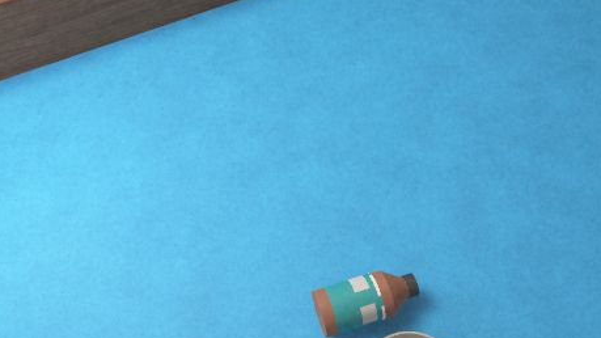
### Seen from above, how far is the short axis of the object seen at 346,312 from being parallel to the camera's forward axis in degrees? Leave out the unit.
17

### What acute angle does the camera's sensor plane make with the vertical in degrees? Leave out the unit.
55

